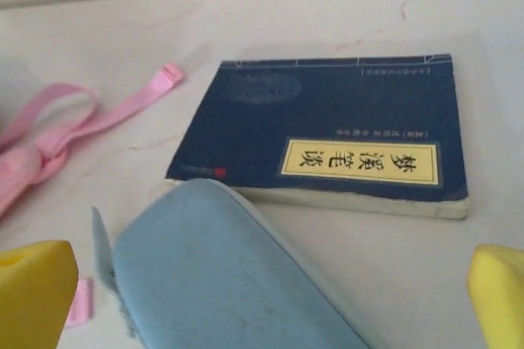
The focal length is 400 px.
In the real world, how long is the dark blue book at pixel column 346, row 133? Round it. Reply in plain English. Roughly 18 centimeters at its longest.
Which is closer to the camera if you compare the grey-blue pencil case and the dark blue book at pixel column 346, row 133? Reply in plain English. The grey-blue pencil case is nearer.
